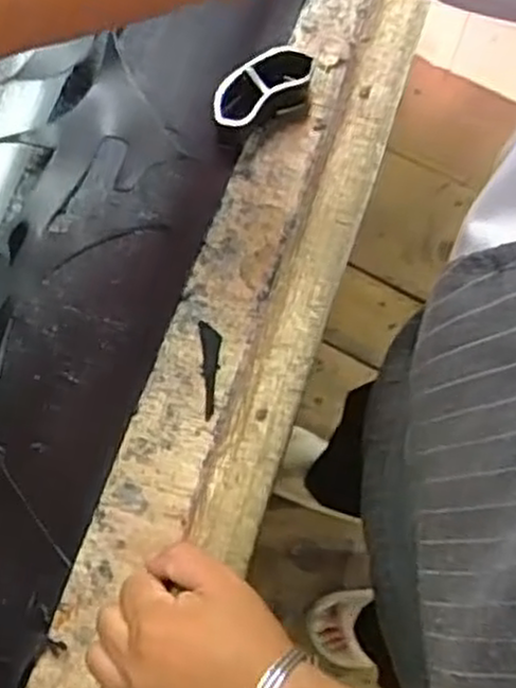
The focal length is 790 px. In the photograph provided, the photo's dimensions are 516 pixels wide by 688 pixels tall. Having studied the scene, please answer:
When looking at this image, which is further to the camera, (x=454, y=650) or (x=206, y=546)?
(x=206, y=546)

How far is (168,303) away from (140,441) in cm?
9.4

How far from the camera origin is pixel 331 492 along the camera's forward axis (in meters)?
1.233

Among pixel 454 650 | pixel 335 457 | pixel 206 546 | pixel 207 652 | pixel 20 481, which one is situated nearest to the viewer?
pixel 454 650

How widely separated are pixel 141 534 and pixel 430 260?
110.8 centimetres

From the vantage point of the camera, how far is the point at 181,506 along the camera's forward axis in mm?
491

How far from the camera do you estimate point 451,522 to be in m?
0.302

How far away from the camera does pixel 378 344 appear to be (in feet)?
4.756

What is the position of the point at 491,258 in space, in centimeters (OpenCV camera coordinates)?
(8.2, -3.0, 28.9)

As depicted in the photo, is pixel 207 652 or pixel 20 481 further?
pixel 20 481

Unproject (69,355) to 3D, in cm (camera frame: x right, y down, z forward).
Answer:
(-12.7, 0.8, 52.7)

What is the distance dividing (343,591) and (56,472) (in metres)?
0.916

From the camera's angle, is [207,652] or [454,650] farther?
[207,652]

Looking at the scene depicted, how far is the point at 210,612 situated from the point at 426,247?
1.186m

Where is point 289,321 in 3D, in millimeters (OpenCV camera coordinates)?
(19, -13, 488)

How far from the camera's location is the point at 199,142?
1.853ft

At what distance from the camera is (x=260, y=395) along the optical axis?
1.558 feet

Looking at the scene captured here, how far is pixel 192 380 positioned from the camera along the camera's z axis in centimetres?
51.3

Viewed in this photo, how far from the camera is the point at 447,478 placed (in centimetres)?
30.5

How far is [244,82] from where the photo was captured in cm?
53.5

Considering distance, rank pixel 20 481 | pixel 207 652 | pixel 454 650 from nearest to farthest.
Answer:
pixel 454 650
pixel 207 652
pixel 20 481

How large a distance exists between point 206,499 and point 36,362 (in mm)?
155

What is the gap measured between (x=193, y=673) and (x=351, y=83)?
0.382 meters
